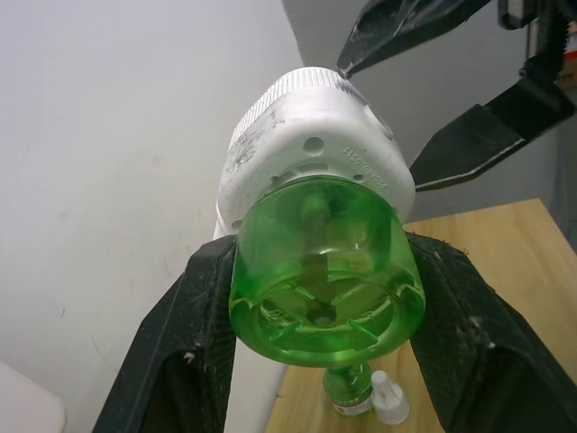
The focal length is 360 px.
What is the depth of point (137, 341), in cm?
6.1
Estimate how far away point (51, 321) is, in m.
0.251
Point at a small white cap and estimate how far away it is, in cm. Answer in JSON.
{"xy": [390, 402], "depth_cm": 27.2}
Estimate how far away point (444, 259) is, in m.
0.074
